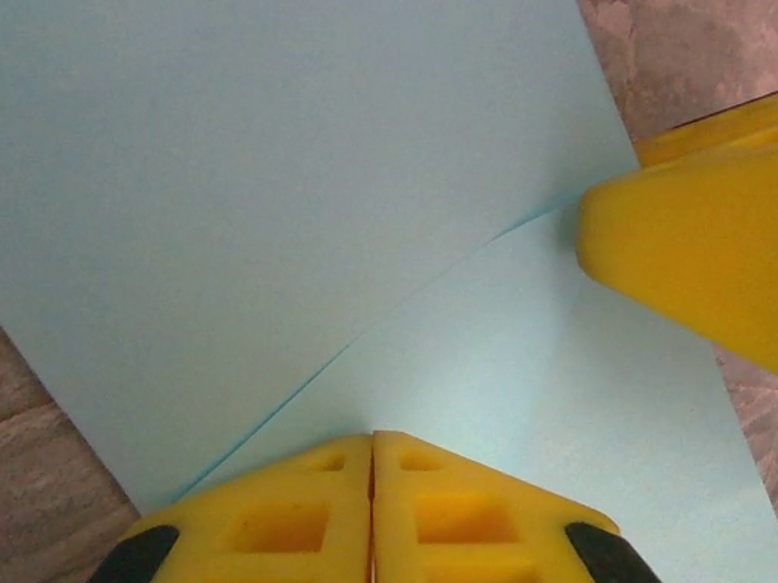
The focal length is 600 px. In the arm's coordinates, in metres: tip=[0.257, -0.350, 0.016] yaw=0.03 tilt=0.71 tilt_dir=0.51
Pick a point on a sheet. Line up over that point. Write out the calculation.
Sheet: pixel (245, 107)
Going straight down, the gripper lands at: (361, 463)
Gap right in the image ≈ -0.019 m
Gap up in the image ≈ 0.055 m
Image right, in the arm's axes = (cos(yaw), sin(yaw)) = (cos(0.03), sin(0.03)) = (1.000, 0.030)
Image up, in the arm's axes = (-sin(yaw), cos(yaw)) = (-0.030, 1.000)
Move = gap right * image right + gap up * image up = -0.019 * (1.000, 0.030) + 0.055 * (-0.030, 1.000) = (-0.021, 0.054) m
New position = tip + move = (0.257, -0.350) + (-0.021, 0.054) = (0.236, -0.296) m
Length of the move = sqrt((-0.021)^2 + 0.054^2) = 0.058 m
Lined up before the move (within 0.02 m)? 0.058 >= 0.02, so no
